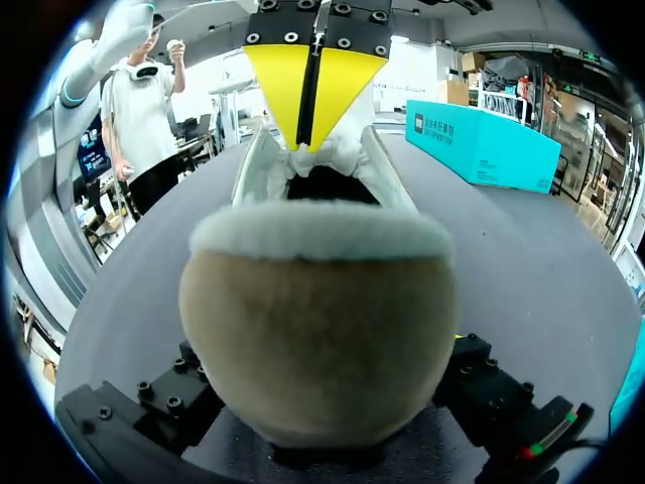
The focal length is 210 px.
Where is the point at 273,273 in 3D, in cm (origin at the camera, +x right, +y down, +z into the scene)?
(-1.6, 0.6, 5.2)

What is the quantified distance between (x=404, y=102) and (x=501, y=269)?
162.22 inches

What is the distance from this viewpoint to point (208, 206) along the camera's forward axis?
29.5cm

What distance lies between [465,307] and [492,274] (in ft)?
0.181

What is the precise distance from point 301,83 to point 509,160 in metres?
0.427

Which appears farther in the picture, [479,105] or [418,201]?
[479,105]

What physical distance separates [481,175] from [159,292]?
501 mm

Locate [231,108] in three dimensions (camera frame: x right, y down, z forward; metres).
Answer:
(-1.001, -1.332, 1.507)

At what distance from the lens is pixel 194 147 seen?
1.348m

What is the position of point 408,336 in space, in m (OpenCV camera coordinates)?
(0.019, 0.023, 0.050)

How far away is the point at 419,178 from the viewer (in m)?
0.326

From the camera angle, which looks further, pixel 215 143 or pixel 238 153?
pixel 215 143

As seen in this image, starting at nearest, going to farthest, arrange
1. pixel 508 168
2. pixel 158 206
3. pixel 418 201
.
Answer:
pixel 418 201
pixel 508 168
pixel 158 206

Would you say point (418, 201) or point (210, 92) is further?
point (210, 92)

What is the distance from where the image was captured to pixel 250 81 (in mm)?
1205

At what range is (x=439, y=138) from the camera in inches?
15.18

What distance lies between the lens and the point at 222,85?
115.7 cm

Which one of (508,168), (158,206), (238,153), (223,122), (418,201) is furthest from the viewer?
(223,122)

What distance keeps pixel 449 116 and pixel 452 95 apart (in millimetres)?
2419

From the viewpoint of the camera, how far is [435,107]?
1.193 feet

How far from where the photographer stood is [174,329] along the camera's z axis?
0.422 ft

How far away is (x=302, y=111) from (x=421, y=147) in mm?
537

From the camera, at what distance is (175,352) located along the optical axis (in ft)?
0.371
